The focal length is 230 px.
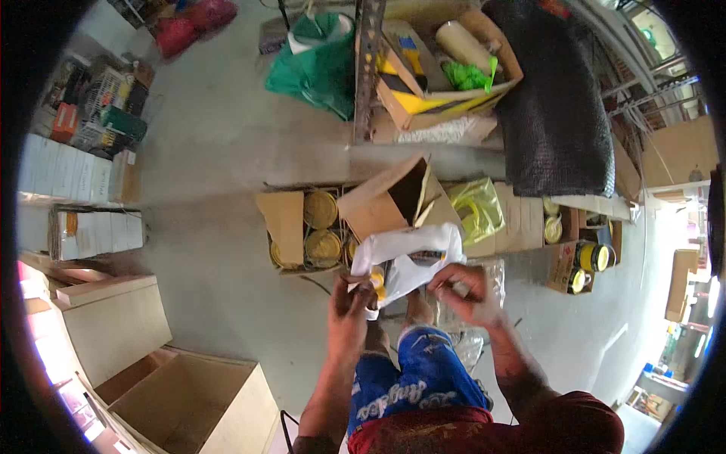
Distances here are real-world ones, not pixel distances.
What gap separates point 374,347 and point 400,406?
324 mm

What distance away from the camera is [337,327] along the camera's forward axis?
309 millimetres

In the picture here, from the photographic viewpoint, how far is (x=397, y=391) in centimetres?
46.6

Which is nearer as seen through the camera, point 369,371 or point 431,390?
point 431,390

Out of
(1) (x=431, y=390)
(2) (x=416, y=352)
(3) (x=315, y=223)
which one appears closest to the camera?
(1) (x=431, y=390)

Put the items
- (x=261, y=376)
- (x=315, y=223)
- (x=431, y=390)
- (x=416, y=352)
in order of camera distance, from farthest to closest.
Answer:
(x=261, y=376) → (x=315, y=223) → (x=416, y=352) → (x=431, y=390)

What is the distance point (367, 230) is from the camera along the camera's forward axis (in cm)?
75.4

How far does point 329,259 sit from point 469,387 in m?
0.737

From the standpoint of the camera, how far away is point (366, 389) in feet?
1.702

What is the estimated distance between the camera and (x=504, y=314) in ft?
1.011

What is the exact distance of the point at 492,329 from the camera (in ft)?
0.981

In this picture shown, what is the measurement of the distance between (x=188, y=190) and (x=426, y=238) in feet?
4.064

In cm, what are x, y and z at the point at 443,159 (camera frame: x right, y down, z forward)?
(32.7, -29.9, 101.4)

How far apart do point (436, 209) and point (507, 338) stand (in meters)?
0.534

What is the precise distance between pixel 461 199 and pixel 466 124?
1.033 feet

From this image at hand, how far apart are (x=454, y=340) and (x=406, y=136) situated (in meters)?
0.931

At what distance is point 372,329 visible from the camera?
2.879ft

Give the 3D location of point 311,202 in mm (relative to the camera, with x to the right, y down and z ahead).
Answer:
(-263, -91, 976)

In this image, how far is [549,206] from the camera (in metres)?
1.003

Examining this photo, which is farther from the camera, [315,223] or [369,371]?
[315,223]

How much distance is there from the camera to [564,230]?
126.5 centimetres

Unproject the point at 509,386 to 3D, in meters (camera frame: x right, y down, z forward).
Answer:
(0.265, 0.314, 0.306)
